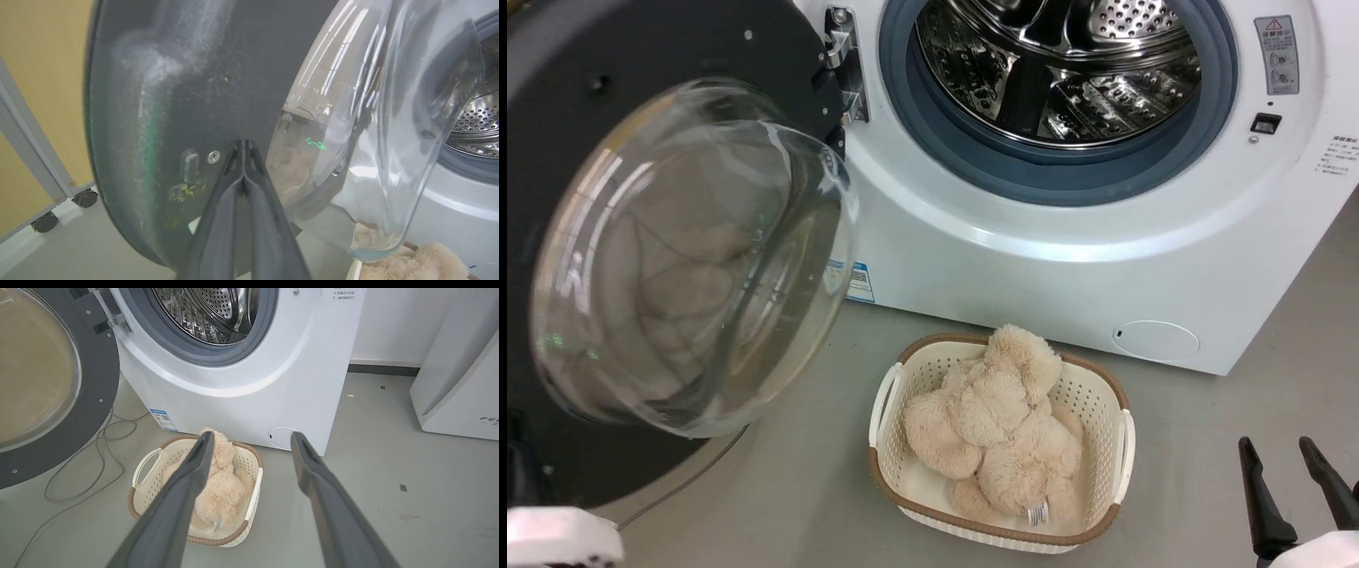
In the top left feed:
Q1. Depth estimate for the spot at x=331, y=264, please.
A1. ~0.524 m

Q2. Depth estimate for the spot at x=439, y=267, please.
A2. ~0.363 m

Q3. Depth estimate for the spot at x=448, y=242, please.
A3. ~0.443 m

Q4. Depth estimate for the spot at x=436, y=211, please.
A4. ~0.434 m

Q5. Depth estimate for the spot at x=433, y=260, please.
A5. ~0.374 m

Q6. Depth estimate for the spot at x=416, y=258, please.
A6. ~0.397 m

